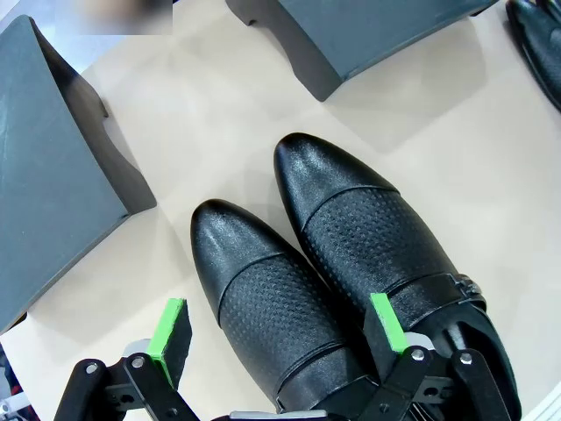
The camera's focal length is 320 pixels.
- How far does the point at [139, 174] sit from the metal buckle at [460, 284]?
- ~27.2 cm
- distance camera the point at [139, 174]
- ~27.4 cm
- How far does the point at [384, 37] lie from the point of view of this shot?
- ~20.1 cm
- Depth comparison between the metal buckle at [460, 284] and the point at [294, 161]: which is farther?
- the point at [294, 161]
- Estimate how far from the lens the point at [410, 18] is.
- ~20.0 cm
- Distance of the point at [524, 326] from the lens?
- ~22.2 cm
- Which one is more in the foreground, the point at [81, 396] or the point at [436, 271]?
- the point at [81, 396]
